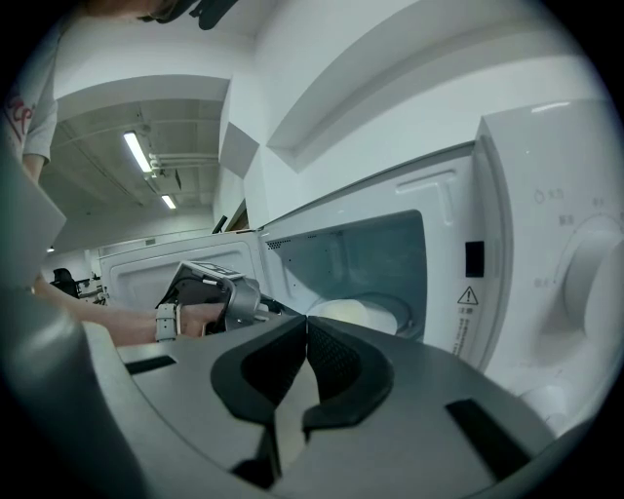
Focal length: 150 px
Depth of point (x=216, y=136) from the viewer? Report lengths in inches.
=> Roughly 83 inches
Point (x=309, y=124) vs point (x=205, y=249): is the first one farther from the camera? Write 1 for yes and 0 for no.
=> 1
I'd like the distance from the camera to point (x=181, y=247). Report lengths in inches.
=> Roughly 9 inches
Point (x=411, y=281) vs point (x=201, y=141): is the first one farther from the camera? Write 1 for yes and 0 for no.
=> 0
From the camera, how far is point (x=209, y=172)? Report lengths in inches.
=> Roughly 121 inches
Quick check: how far is point (x=216, y=136) from point (x=205, y=249)? Report lengths in inches.
=> Roughly 125 inches
Next, the distance between point (x=181, y=247) and point (x=209, y=172). Report lengths in inches.
=> Roughly 162 inches
